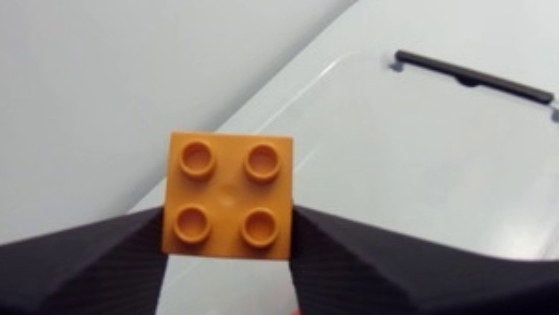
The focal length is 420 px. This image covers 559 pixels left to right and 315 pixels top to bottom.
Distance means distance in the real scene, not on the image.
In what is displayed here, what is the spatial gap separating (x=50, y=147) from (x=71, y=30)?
0.126 meters

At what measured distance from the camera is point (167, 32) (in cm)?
46.2

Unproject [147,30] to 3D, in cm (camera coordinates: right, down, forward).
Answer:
(-14.8, -14.2, 44.0)

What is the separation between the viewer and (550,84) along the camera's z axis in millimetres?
435

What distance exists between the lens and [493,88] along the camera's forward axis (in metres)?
0.212

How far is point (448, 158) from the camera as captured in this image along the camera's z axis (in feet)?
0.878

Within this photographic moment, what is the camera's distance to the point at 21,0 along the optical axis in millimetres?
319

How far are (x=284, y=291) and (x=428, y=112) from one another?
0.166 metres

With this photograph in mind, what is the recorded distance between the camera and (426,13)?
24.09 inches

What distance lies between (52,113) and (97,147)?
0.070 metres

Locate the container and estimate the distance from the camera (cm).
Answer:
(487,154), 24.1 cm

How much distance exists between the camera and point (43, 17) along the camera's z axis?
0.343 meters

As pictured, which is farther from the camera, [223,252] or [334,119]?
[334,119]

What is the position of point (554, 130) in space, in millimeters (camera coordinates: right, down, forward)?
(153, -9, 196)

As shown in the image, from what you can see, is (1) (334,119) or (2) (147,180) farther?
(2) (147,180)

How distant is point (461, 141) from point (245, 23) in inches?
15.08

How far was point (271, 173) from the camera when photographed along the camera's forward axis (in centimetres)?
9.9
